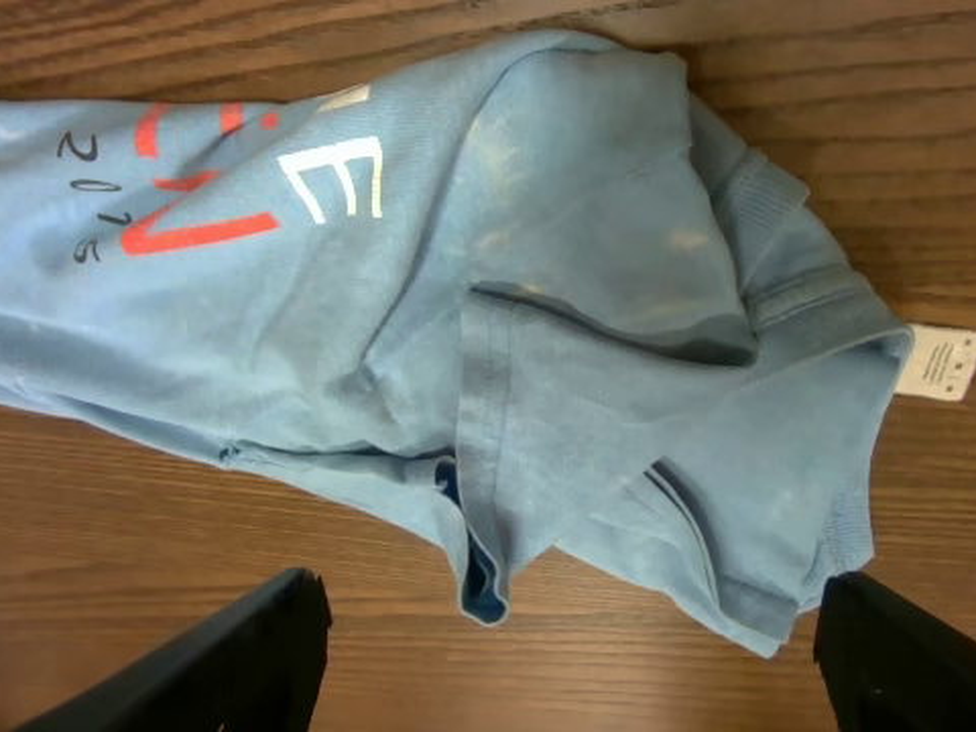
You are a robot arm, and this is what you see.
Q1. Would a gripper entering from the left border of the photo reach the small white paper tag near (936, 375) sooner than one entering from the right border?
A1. no

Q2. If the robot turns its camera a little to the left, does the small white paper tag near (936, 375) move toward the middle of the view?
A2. no

